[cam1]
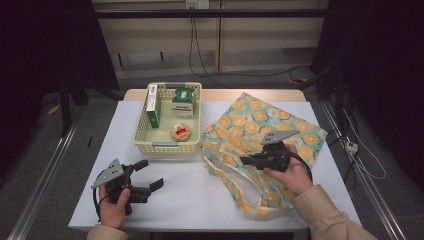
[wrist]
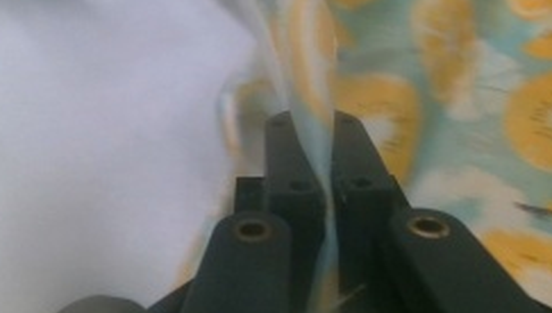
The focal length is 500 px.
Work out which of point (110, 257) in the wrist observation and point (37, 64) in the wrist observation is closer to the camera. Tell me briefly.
Point (110, 257) in the wrist observation is nearer.
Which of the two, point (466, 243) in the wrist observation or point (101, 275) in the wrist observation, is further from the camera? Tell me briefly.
point (101, 275) in the wrist observation
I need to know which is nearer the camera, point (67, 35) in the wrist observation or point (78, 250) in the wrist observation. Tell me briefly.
Point (78, 250) in the wrist observation is in front.
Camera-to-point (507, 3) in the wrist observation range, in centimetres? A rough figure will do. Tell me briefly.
Roughly 23 cm.
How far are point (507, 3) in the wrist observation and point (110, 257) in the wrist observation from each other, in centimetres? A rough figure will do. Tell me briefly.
About 21 cm, straight-line.
